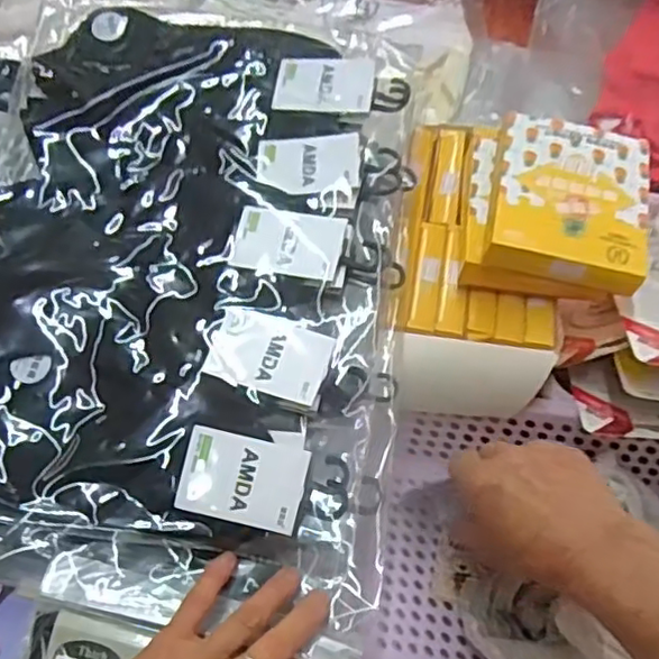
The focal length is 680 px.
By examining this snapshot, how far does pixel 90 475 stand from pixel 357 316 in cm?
19.9

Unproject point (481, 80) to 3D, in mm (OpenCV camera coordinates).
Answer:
(143, -236, 818)

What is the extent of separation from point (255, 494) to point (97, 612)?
0.115 m

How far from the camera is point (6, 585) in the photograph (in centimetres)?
36.6

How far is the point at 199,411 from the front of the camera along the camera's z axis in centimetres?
39.7

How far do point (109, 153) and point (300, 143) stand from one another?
133mm

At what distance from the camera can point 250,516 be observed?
37.4 centimetres

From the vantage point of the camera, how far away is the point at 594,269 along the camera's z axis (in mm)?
481

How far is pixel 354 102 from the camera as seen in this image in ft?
1.805

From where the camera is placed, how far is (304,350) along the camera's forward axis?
426mm

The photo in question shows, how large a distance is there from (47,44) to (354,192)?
25.6cm

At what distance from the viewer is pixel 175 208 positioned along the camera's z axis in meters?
0.477

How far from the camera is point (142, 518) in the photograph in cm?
36.8

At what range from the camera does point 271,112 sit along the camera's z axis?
52.8 cm

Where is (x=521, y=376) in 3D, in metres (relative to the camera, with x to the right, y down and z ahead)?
(0.126, 0.040, 0.495)

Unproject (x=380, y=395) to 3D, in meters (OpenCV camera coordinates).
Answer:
(0.028, 0.046, 0.432)
